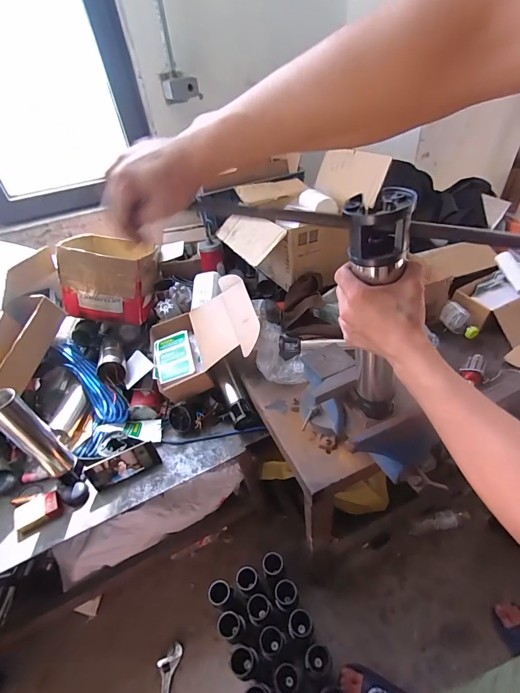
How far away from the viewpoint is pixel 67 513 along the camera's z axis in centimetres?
75.4

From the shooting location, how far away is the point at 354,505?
1.07 meters

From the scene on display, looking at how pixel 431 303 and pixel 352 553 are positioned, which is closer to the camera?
pixel 431 303

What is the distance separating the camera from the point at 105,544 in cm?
99.4

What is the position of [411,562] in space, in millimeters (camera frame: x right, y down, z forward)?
(552, 794, 1065)

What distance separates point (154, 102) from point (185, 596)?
1834 millimetres

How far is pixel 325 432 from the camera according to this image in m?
0.68

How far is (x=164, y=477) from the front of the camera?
2.605 ft

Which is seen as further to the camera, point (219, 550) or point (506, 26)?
point (219, 550)

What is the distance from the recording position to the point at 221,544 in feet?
3.88

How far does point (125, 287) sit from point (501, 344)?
1.09m

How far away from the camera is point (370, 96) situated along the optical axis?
278mm

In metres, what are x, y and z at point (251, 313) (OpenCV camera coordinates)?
(-0.020, -0.078, 0.897)

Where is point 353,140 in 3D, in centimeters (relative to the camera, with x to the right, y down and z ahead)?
(8.8, -18.7, 32.6)

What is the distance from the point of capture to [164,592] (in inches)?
43.11

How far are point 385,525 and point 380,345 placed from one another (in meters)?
1.05

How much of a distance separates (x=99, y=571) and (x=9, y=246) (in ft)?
3.78

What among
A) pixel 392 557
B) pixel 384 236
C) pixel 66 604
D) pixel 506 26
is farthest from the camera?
pixel 392 557

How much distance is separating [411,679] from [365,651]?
13.6 cm

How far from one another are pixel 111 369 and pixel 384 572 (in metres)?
1.15

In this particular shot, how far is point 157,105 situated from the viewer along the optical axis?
1.39 meters

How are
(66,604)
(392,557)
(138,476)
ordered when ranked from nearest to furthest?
1. (138,476)
2. (66,604)
3. (392,557)

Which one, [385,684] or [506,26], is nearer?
[506,26]
